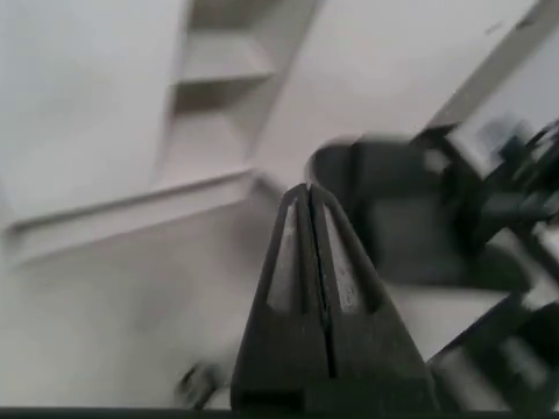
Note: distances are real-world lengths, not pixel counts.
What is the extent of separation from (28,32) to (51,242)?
0.927 feet

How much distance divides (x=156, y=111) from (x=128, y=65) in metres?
0.06

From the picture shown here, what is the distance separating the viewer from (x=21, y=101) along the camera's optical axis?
0.31m

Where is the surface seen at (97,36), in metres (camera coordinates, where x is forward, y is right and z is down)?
(0.316, -0.153, -0.145)

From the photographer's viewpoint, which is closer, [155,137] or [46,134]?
[46,134]

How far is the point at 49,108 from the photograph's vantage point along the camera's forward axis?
0.33 metres

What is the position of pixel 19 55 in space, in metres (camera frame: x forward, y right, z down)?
(0.288, -0.200, -0.119)

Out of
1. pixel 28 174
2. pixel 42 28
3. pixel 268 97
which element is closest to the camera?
pixel 42 28

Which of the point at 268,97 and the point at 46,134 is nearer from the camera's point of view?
the point at 46,134

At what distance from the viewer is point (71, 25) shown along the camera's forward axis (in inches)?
11.71

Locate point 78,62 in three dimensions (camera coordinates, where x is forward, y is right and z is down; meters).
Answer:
(0.321, -0.172, -0.126)

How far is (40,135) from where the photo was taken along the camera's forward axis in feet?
1.14

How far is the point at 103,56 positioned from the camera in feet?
1.09

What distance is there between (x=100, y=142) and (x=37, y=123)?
0.07 meters

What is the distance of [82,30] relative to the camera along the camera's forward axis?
30.5cm

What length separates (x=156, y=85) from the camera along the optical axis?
1.272 ft

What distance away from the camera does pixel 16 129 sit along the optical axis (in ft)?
1.08

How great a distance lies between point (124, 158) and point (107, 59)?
0.12 m

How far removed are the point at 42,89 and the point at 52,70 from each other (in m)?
0.02

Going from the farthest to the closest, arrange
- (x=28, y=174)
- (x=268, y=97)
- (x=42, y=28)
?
(x=268, y=97) → (x=28, y=174) → (x=42, y=28)

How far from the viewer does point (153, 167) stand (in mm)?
472

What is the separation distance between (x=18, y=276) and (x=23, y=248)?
77 millimetres
